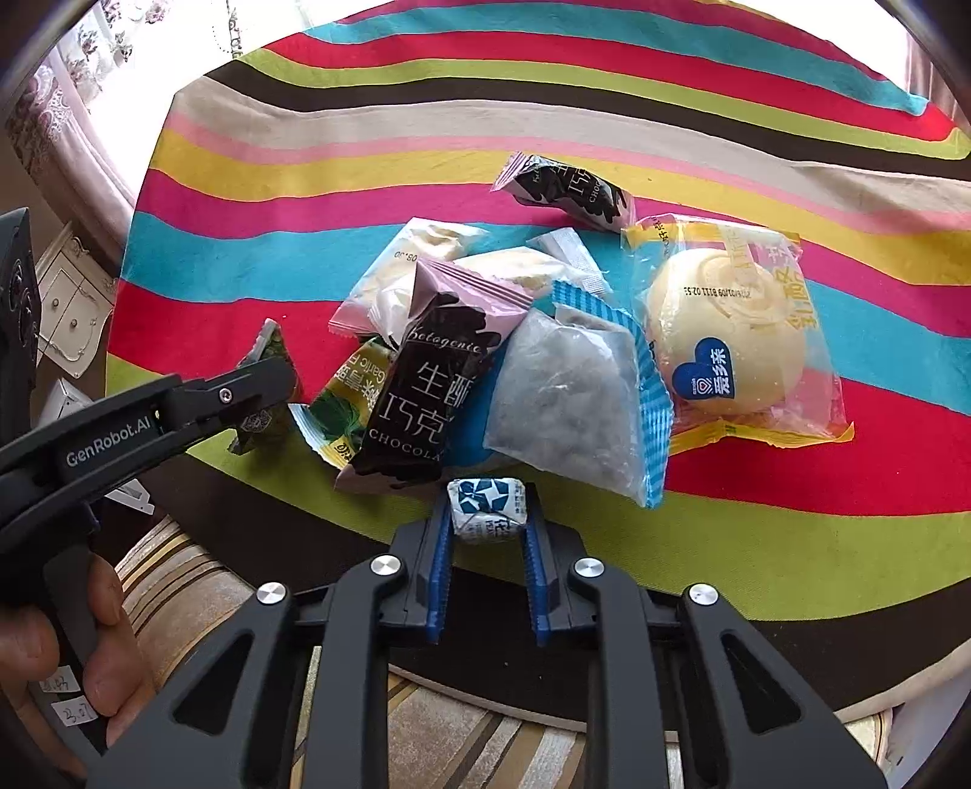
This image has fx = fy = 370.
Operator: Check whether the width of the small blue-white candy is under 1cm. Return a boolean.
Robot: False
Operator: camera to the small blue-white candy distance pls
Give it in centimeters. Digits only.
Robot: 10.1
